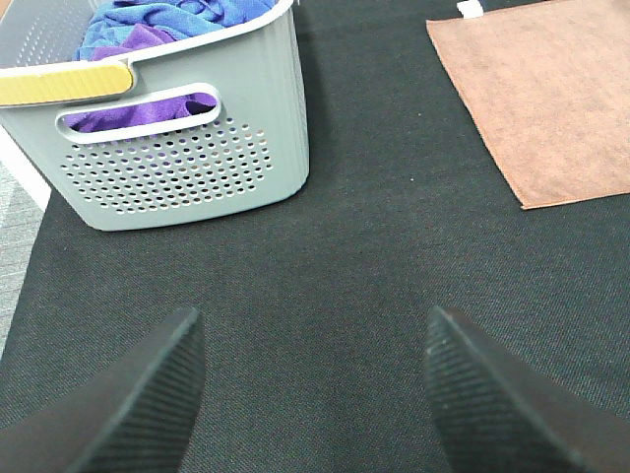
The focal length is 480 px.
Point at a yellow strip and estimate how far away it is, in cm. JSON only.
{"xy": [64, 85], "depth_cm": 33.0}
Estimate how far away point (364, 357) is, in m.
0.367
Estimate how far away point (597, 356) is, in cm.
34.9
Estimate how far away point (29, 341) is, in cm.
41.0
